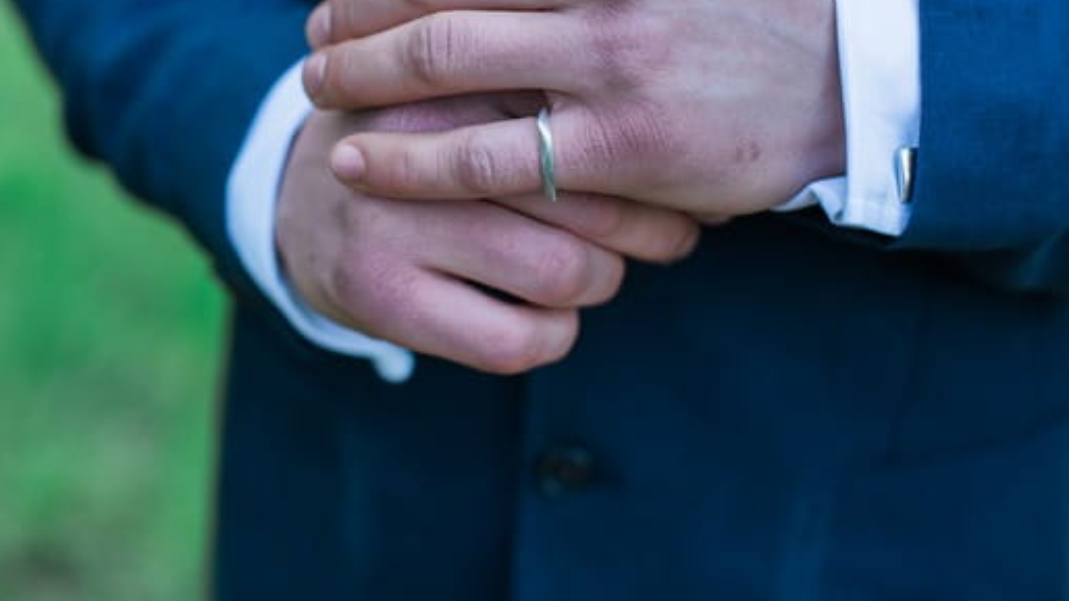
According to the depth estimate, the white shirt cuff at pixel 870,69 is 47.4 centimetres from the camera.
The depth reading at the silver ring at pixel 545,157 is 48.0 centimetres.
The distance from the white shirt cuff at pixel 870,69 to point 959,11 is 2.6 centimetres.
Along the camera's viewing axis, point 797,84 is 47.7 centimetres out.
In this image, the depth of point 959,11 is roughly 47.7 centimetres.
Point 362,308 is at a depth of 52.2 centimetres.
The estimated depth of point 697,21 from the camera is 47.0 centimetres.
